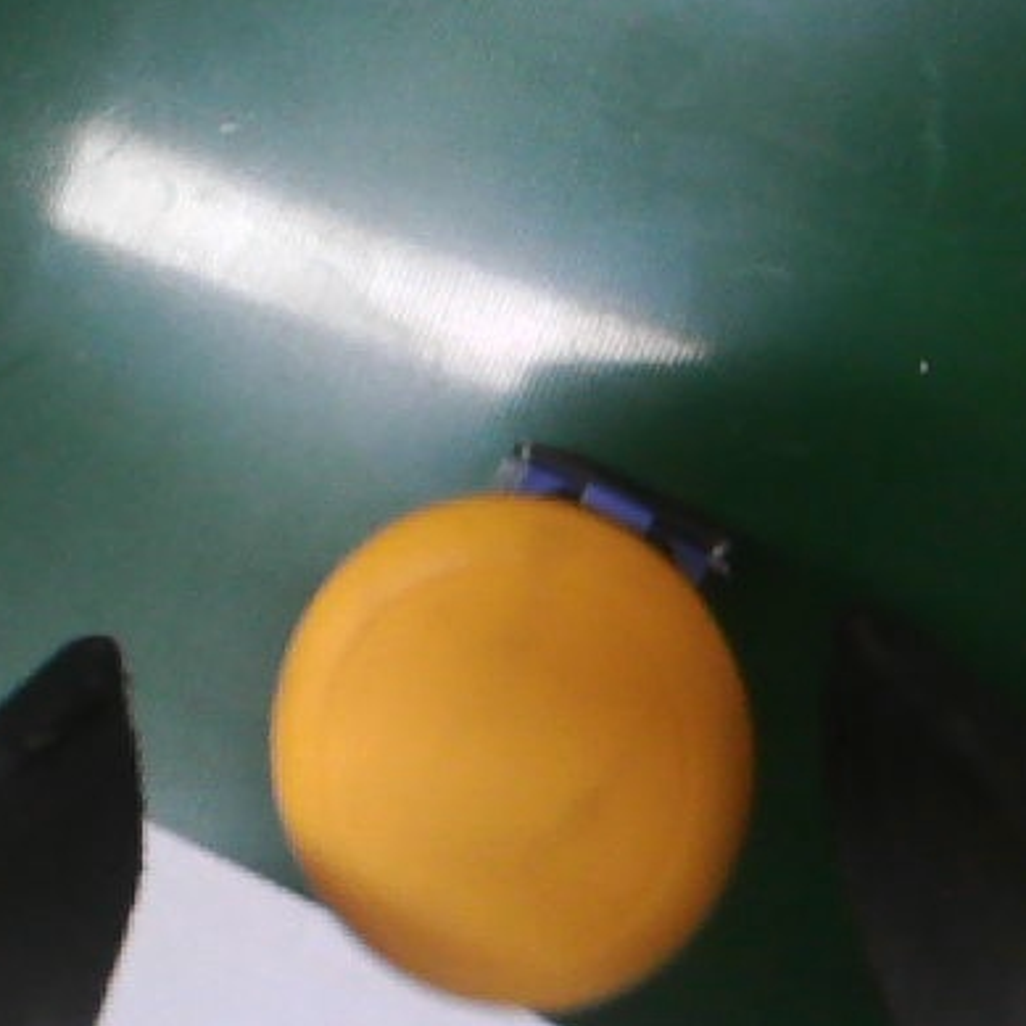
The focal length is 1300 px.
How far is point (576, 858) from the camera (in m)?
0.102
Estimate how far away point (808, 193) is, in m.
0.172
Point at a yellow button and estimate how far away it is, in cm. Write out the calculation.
Location: (515, 726)
Opposite edges: (298, 626), (728, 872)
Size in the image = √((728 − 298)² + (872 − 626)²) = 495 px
Physical size ≈ 4.2 cm
Depth = focal length × physical size / size in the image = 1300 × 4.2 / 495 = 11.0 cm
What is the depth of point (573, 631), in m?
0.108
